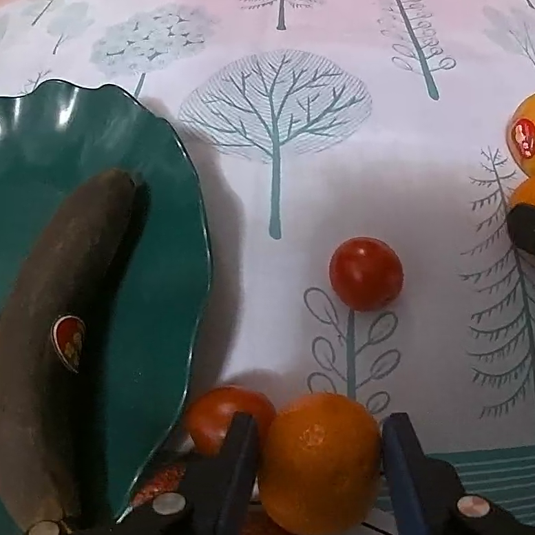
If the tomato at (364, 270) must end up exactly halfway across the photo, which way does it travel, left or right? left
If you had to point to where the tomato at (364, 270) is, would you point right or left of centre? right
